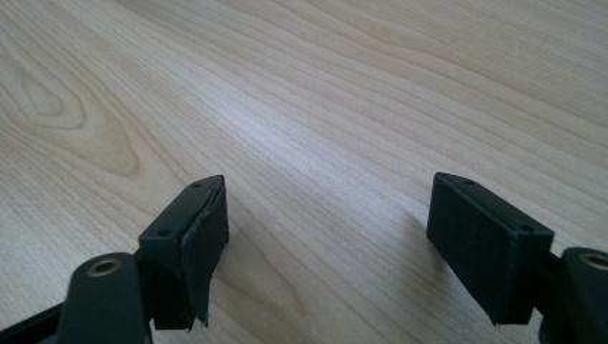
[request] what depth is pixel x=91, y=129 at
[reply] Relative to the camera, pixel x=91, y=129 sits at a depth of 131 mm.
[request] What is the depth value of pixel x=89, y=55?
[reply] Pixel x=89, y=55 sits 154 mm from the camera.
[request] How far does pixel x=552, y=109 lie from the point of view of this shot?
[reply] The distance from the camera to pixel x=552, y=109 comes out to 138 mm.
